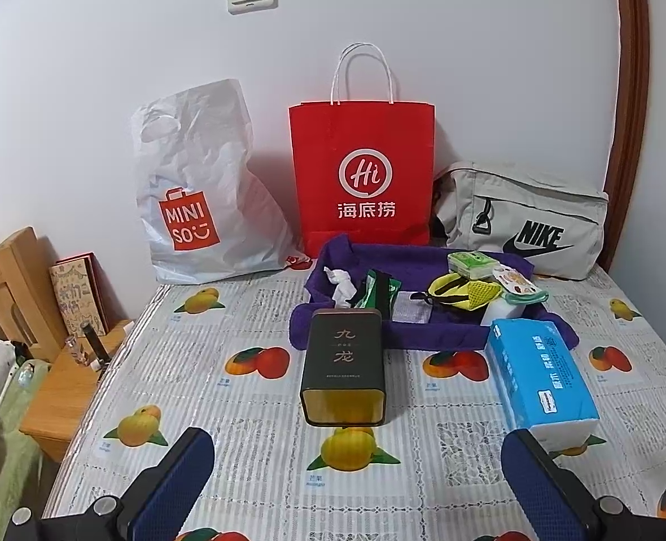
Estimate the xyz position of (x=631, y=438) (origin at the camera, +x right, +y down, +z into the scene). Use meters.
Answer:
(0.353, 0.178, 0.257)

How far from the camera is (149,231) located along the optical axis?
532mm

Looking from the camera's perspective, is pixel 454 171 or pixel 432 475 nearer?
pixel 432 475

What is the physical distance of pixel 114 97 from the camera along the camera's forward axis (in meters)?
0.564

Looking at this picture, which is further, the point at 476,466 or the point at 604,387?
the point at 604,387

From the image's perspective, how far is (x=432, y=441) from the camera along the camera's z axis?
0.304m

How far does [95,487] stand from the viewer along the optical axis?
25.3cm

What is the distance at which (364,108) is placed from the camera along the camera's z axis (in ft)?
1.635

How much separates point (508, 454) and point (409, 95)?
643 millimetres

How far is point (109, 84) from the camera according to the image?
548mm

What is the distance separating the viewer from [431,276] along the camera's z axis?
556 millimetres

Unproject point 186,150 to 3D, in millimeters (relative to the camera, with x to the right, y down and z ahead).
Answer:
(-206, -176, 442)

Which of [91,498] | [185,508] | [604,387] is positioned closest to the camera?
[185,508]

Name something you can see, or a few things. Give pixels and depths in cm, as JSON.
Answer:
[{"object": "dark green tin", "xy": [343, 369], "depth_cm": 31.6}]

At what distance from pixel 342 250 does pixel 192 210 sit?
251mm

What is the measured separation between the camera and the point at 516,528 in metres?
0.208

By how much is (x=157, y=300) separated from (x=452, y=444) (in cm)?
51.3

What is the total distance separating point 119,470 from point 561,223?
75.4 centimetres
